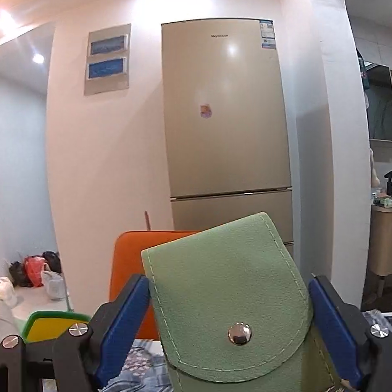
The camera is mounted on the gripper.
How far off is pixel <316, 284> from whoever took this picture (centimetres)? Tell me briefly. About 9.3cm from the camera.
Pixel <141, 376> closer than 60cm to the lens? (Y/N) Y.
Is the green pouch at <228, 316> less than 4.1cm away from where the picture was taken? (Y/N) N.
